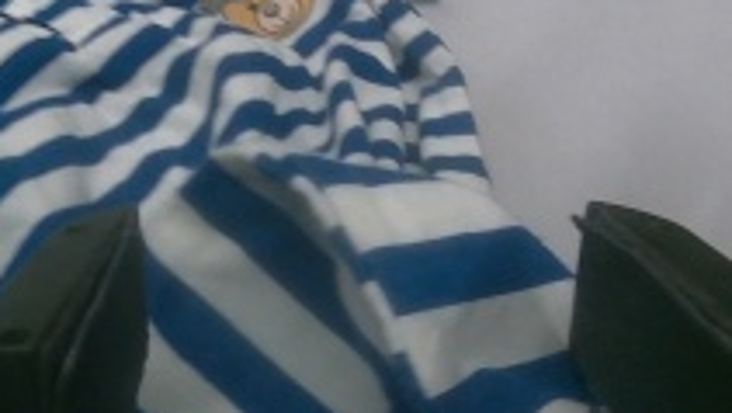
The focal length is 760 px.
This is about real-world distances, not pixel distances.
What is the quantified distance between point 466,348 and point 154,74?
0.150 metres

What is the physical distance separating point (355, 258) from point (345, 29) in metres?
0.169

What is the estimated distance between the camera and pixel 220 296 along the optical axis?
4.06 inches

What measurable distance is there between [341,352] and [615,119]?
19.5 cm

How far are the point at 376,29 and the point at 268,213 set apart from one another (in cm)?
16.7

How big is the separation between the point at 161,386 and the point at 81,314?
0.031 m

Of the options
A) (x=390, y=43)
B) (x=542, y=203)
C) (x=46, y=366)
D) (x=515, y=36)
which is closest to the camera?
(x=46, y=366)

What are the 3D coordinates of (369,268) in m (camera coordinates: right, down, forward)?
(0.000, 0.008, 0.095)

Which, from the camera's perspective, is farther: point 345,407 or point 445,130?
point 445,130

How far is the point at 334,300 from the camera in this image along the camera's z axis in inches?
3.96

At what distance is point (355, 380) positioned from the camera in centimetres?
10.3

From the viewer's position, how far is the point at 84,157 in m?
0.187

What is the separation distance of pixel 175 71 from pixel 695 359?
0.175 meters

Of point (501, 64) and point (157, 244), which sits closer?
point (157, 244)

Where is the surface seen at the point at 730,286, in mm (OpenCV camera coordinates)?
(38, 8, 82)

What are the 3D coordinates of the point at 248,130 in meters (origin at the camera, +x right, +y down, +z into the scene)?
(-0.033, -0.021, 0.208)

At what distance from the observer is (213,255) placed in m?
0.103

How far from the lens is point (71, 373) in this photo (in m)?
0.068

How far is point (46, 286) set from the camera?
75 millimetres

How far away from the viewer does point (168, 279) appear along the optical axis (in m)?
0.104

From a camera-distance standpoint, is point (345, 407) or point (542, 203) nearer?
point (345, 407)

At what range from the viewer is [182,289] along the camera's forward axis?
10.4 centimetres

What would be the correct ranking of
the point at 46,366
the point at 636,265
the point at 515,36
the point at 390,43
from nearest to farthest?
the point at 46,366 → the point at 636,265 → the point at 390,43 → the point at 515,36
